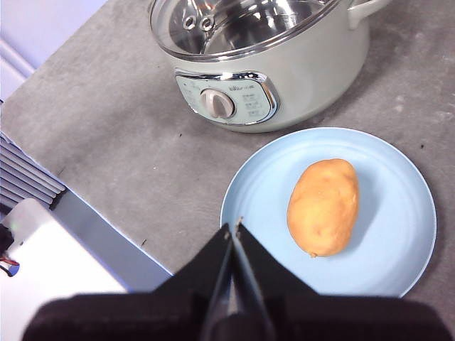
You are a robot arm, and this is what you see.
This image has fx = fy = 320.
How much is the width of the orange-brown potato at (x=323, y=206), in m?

Just about 0.063 metres.

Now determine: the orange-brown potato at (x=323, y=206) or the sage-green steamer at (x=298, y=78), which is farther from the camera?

The sage-green steamer.

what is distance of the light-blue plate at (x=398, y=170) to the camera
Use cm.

Maybe 31.6 centimetres.

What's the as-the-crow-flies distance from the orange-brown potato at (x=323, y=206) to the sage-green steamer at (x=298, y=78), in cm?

They're about 13.4 centimetres apart.

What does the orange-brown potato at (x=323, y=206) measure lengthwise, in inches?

Probably 3.5 inches.

